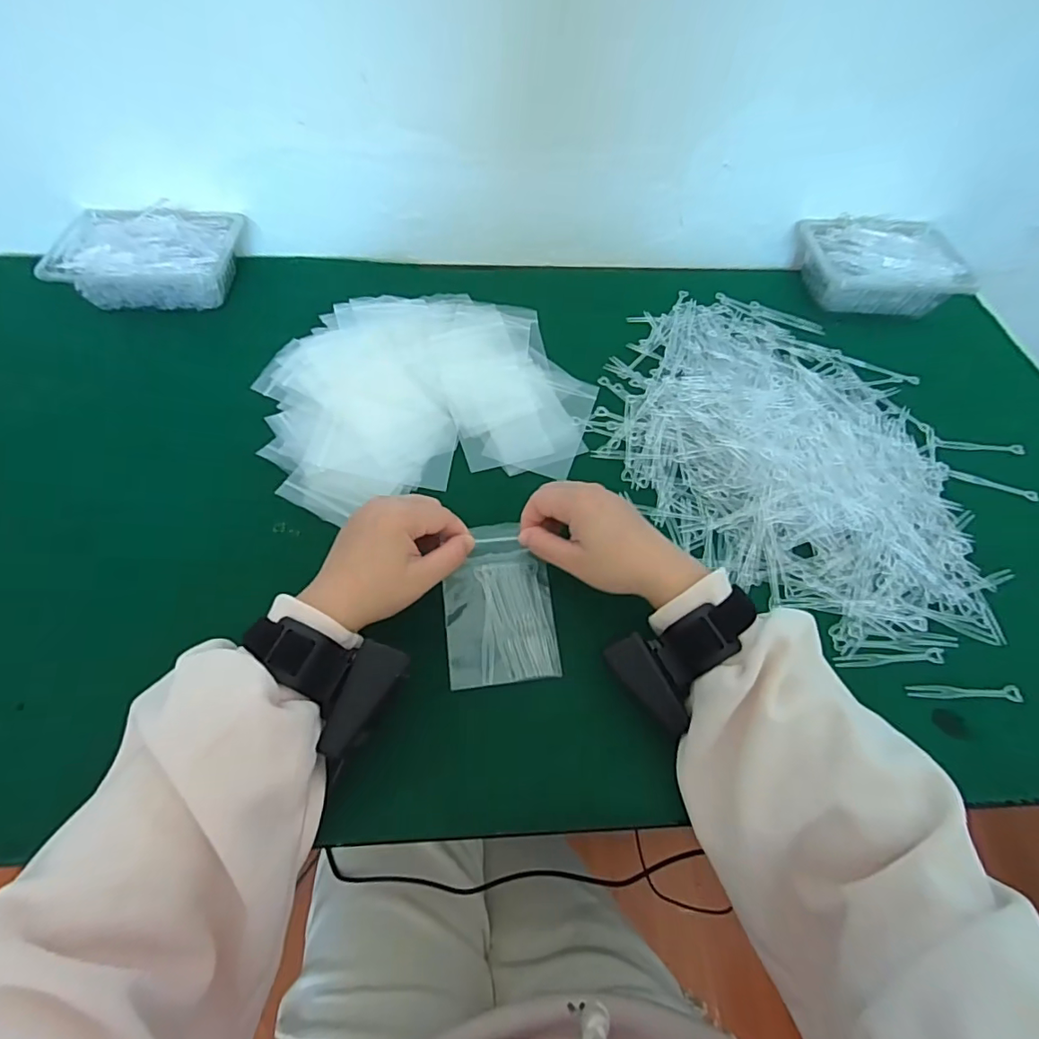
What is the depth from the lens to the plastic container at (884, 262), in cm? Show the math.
Edges: (796, 262), (973, 273)
True span across the view: about 21.2 cm
Span in the image = sqrt((973 - 796)^2 + (273 - 262)^2) = 177 px
Focal length: about 530 px
Distance = focal length * true span / span in the image = 530 * 21.2 / 177 = 63.5 cm
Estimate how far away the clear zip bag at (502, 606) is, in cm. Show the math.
Edges: (485, 526), (506, 684)
True span across the view: about 12.0 cm
Span in the image = sqrt((506 - 485)^2 + (684 - 526)^2) = 159 px
Distance = focal length * true span / span in the image = 530 * 12.0 / 159 = 40.0 cm
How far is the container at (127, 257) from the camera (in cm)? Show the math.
Edges: (34, 268), (235, 268)
True span across the view: about 21.9 cm
Span in the image = 235 - 34 = 201 px
Distance = focal length * true span / span in the image = 530 * 21.9 / 201 = 57.7 cm
